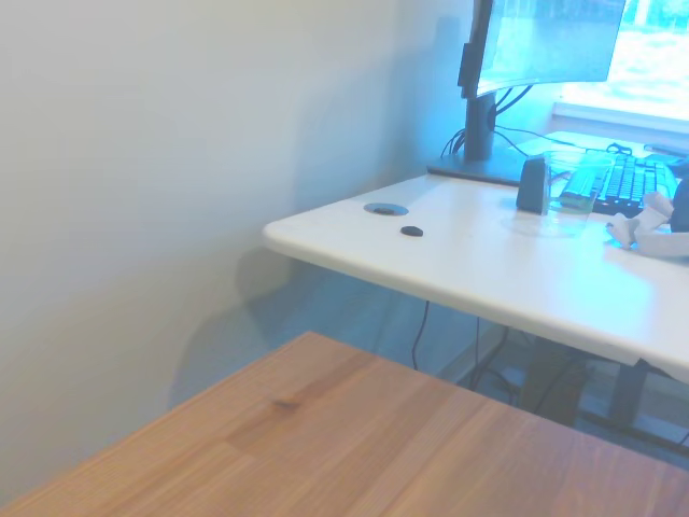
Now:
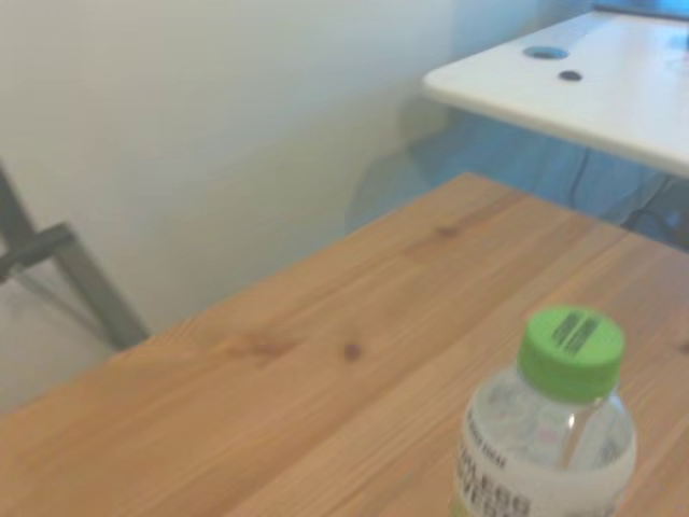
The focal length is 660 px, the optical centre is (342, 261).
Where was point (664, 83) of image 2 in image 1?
[501, 241]
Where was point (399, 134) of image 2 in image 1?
[237, 287]
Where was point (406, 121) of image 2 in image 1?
[244, 274]
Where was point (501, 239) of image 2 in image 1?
[350, 413]
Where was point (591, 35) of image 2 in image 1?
[427, 194]
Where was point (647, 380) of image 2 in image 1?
out of view
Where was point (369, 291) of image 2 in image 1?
[183, 494]
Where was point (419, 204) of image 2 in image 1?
[253, 370]
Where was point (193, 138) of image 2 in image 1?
out of view
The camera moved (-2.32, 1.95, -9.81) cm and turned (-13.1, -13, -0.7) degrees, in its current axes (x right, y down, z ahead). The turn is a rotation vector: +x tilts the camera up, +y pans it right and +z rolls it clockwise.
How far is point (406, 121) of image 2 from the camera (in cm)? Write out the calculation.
Same point in image 1: (244, 274)
Lens distortion: small
Without the rotation = (244, 274) rotated by (13.1, 13, 0.7) degrees = (396, 121)
Parallax in x = 396 - 406 = -10 px
Pixels from centre = 396 - 342 = 54 px
Depth = (focal length * move right - pixels from centre * move ahead) / parallax = (660 * (-2.32) - 54 * (-9.81)) / (-10) = (-1531.2 - (-529.74)) / (-10) = -1001.46 / (-10) = 100.1 cm
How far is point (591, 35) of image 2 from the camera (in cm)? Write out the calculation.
Same point in image 1: (427, 194)
Lens distortion: small
Without the rotation = (427, 194) rotated by (13.1, 13, 0.7) degrees = (598, 28)
Parallax in x = 598 - 591 = 7 px, too small to triangulate
Depth by eye: about 102.8 cm
